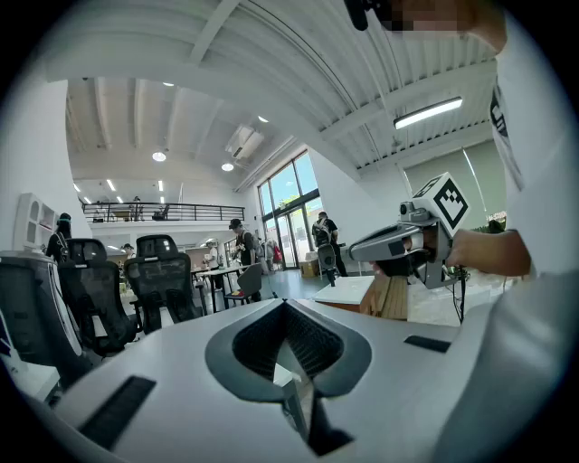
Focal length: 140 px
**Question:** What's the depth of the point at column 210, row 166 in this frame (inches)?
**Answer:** Approximately 220.6 inches

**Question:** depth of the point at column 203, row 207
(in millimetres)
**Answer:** Approximately 5415 millimetres

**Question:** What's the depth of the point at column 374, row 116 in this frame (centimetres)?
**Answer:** Approximately 130.6 centimetres

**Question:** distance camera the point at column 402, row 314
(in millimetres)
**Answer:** Approximately 1263 millimetres

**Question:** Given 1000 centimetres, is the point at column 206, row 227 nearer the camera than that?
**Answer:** Yep

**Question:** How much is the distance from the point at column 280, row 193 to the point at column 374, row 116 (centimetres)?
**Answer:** Approximately 450.6 centimetres

